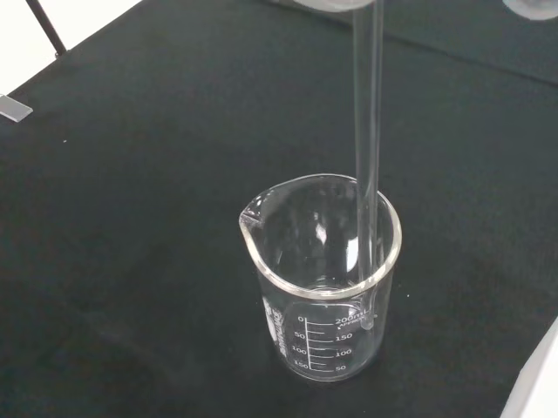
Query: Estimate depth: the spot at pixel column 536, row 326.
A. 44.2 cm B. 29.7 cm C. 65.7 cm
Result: B
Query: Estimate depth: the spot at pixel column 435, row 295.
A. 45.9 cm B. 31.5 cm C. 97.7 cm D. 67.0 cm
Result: B
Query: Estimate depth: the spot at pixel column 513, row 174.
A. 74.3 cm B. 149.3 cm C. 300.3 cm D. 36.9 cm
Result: D
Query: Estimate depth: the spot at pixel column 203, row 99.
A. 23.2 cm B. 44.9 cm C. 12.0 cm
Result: B
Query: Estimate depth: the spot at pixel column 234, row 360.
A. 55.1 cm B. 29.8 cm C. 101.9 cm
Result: B
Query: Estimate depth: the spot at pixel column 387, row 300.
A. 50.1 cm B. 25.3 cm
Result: B
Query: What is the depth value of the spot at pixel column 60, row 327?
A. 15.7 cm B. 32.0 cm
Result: B
